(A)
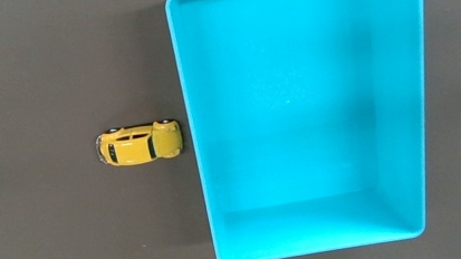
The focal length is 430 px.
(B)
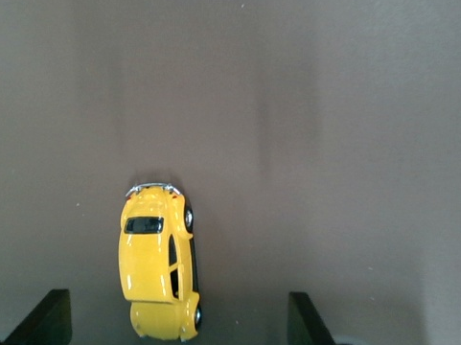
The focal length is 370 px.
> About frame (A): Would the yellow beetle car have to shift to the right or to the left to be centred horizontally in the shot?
Right.
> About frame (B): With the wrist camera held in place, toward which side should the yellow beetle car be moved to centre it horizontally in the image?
Right.
